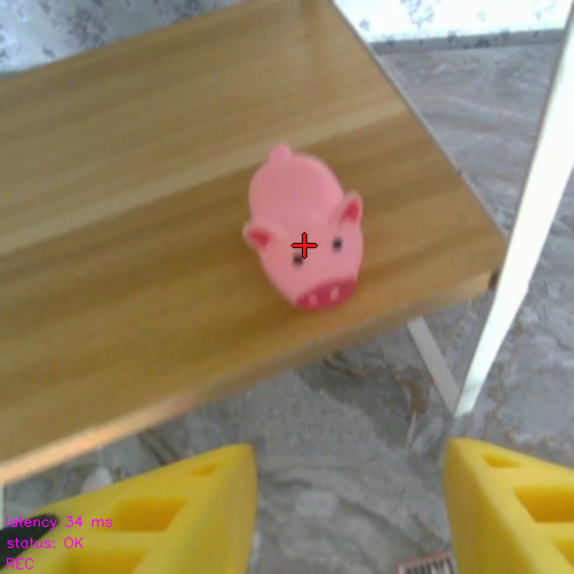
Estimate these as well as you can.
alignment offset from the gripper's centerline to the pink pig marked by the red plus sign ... 1.2 cm left, 2.9 cm up
